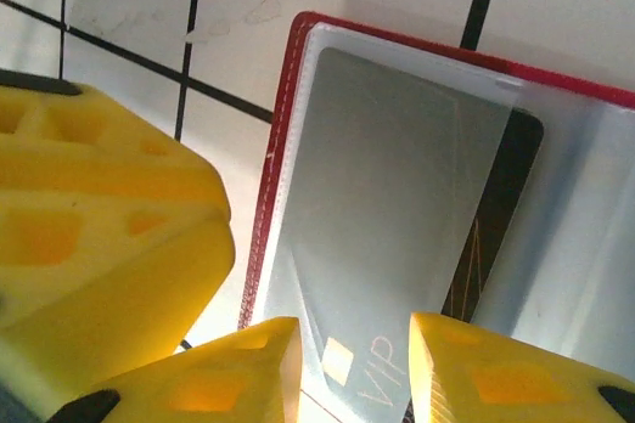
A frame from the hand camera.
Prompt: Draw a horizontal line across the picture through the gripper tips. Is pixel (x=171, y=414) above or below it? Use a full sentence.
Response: Pixel (x=171, y=414) appears below the gripper tips in the picture.

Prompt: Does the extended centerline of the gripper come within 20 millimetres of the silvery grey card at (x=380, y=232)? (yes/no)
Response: yes

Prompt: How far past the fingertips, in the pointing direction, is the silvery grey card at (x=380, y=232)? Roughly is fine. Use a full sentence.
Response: Measured along the approach axis, the fingertips are short of the silvery grey card at (x=380, y=232) by 0.03 metres.

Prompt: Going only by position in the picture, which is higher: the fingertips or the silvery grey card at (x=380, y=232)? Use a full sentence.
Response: The silvery grey card at (x=380, y=232) is higher in the picture.

